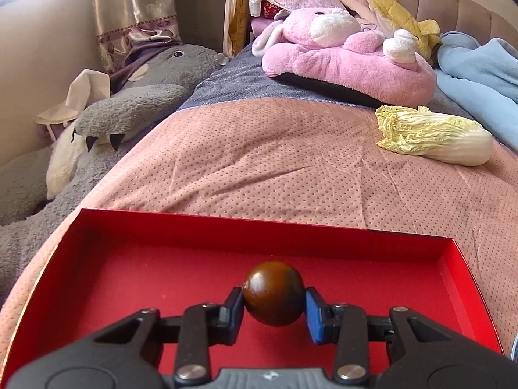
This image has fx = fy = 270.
The breadth of the dark brown round fruit is about 0.03 metres.
In terms of distance to the camera, between the grey plush toy at <139, 100> and the dark brown round fruit the larger belongs to the grey plush toy.
The distance from the grey plush toy at <139, 100> to the pink plush toy at <345, 48> is 0.53 metres.
Of the pink plush toy at <345, 48> and the shallow red tray, the one in front from the camera's view is the shallow red tray.
